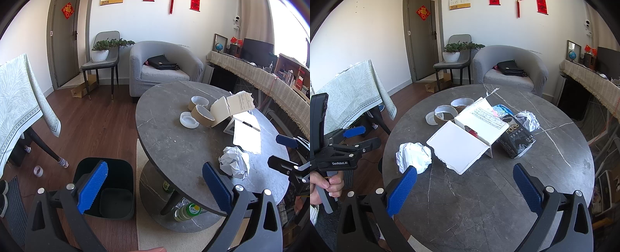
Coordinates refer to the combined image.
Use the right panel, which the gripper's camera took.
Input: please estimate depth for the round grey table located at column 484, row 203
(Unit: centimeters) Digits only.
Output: 12.9
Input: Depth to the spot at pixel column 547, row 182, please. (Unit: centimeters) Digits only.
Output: 13.7
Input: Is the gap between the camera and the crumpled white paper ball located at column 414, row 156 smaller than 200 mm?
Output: yes
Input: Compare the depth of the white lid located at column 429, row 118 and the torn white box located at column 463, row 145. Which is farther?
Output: white lid
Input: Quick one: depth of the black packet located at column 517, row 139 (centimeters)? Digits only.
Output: 17.6
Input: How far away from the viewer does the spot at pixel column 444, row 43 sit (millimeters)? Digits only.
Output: 1468
